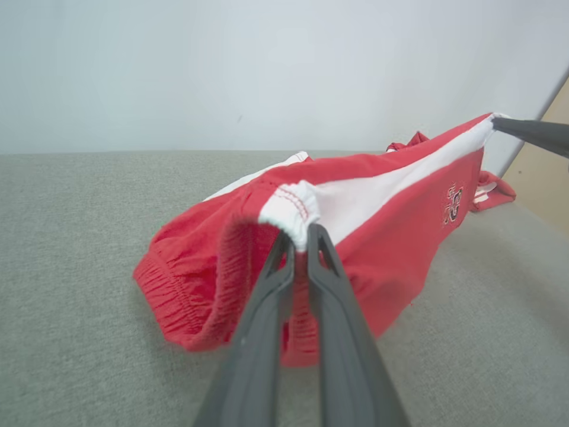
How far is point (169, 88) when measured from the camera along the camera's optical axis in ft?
1.693

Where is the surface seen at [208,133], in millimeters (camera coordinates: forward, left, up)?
(591, 153, 163)

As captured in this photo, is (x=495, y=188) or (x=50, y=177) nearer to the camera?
(x=50, y=177)

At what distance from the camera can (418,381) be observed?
0.647 feet

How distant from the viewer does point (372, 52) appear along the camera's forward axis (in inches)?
25.93

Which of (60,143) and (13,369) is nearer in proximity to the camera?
(13,369)

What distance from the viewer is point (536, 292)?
1.036 ft

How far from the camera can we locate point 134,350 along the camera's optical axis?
17.0 cm

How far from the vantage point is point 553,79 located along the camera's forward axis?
101.0 cm

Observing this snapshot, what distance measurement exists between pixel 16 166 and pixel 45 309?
0.209 metres

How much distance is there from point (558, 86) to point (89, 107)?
1541 millimetres

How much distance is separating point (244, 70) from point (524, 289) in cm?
57.0

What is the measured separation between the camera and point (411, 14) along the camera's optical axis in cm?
64.3

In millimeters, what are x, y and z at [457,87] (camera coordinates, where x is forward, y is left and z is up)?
(830, -518, 379)

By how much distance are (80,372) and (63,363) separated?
11 mm

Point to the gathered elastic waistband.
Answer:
(167, 290)

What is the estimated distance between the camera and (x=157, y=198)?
0.293 m

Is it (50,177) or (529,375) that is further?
(50,177)
